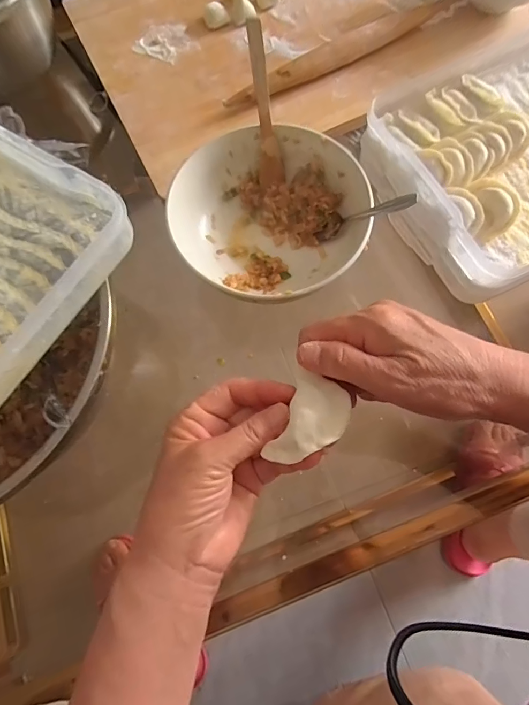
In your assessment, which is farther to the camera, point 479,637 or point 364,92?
point 479,637

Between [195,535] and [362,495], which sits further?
[362,495]

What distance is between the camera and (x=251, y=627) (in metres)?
0.69

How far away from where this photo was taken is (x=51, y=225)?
32.0 centimetres

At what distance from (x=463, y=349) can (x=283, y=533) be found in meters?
0.60

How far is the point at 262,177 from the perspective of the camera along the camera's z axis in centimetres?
41.7

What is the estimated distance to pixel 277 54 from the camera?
49.2cm

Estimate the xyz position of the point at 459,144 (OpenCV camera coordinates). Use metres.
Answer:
(0.185, -0.197, 0.390)

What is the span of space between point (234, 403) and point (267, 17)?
1.689 ft

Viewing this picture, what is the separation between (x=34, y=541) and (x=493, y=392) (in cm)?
67.9

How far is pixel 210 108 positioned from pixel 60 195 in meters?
0.23

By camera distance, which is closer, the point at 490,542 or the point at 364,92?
the point at 364,92

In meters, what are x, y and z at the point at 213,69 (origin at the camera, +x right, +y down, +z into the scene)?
(-0.061, -0.336, 0.488)

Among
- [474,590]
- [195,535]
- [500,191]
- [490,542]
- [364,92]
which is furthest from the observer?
[474,590]

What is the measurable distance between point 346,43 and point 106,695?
0.60m

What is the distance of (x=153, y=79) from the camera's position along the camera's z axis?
49.2 centimetres

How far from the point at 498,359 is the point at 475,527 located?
21.04 inches

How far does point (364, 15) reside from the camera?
506 millimetres

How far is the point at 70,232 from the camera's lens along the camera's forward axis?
1.041ft

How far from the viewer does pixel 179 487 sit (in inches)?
8.86

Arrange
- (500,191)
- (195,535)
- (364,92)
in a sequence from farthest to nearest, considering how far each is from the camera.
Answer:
(364,92) → (500,191) → (195,535)

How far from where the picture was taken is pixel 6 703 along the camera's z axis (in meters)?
0.34

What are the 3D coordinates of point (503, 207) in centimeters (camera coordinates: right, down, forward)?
(21.5, -13.0, 37.0)
